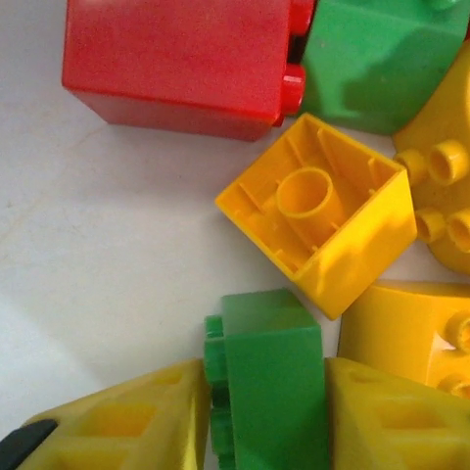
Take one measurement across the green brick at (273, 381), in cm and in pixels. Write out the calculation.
Actual size: about 2.4 cm
Opposite edges: (211, 386), (324, 377)
Apparent size = sqrt((324 - 211)^2 + (386 - 377)^2) = 113 px
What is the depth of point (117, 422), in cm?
7.2
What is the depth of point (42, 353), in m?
0.10
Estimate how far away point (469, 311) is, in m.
0.09
